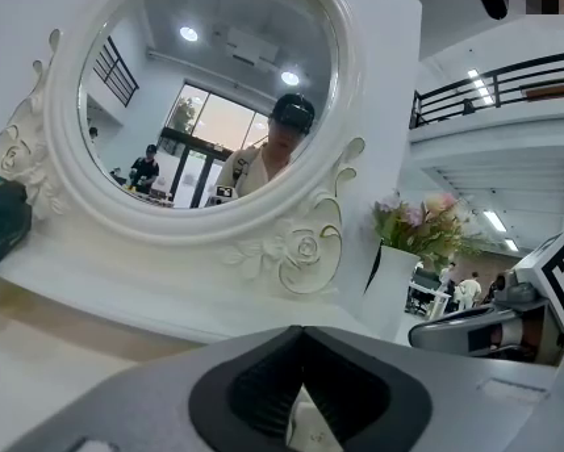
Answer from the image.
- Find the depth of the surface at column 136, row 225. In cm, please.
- approximately 24.4 cm
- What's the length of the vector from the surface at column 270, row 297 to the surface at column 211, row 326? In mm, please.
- approximately 138 mm
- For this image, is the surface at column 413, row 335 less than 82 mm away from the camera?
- no
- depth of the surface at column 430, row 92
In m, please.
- approximately 2.360 m
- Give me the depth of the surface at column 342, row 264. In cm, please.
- approximately 38.1 cm
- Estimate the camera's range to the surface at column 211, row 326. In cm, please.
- approximately 20.2 cm
